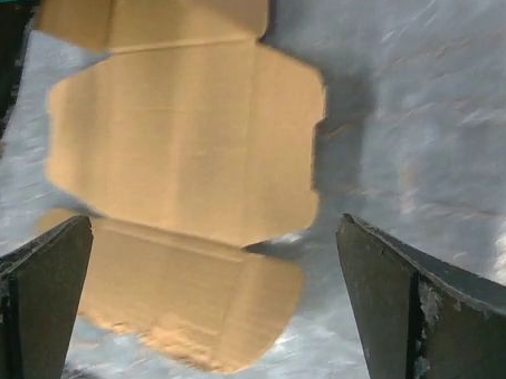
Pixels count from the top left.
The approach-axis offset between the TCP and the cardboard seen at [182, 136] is 3.4 in.
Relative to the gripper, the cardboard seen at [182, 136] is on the left.
